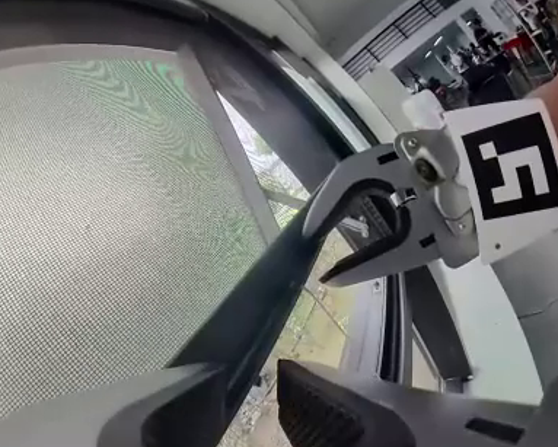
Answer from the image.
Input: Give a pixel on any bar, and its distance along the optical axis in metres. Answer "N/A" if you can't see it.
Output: (270, 293), 0.131 m
